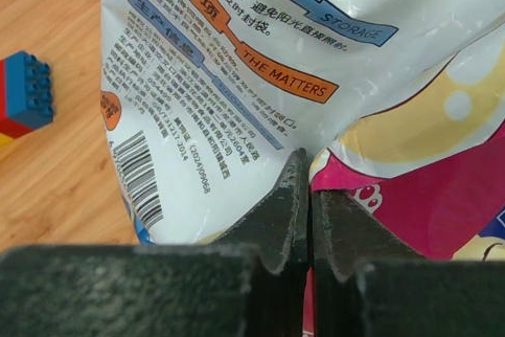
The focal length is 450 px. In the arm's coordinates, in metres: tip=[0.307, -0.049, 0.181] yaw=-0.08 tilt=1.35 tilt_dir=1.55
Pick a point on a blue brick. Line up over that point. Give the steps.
Blue brick: pixel (28, 99)
Spot straight below the gripper: (311, 161)
Offset right in the picture ≈ -0.286 m
Offset up in the picture ≈ 0.124 m
Picture right, in the arm's axes = (cos(yaw), sin(yaw)) = (cos(-0.08), sin(-0.08)) = (0.997, -0.080)
Picture up, in the arm's axes = (-sin(yaw), cos(yaw)) = (0.080, 0.997)
Move = offset right * picture right + offset up * picture up = -0.286 * (0.997, -0.080) + 0.124 * (0.080, 0.997) = (-0.275, 0.147) m
New position = tip + move = (0.307, -0.049) + (-0.275, 0.147) = (0.032, 0.098) m
Length of the move = sqrt((-0.275)^2 + 0.147^2) = 0.312 m
Lined up already (within 0.02 m)? 0.312 >= 0.02, so no
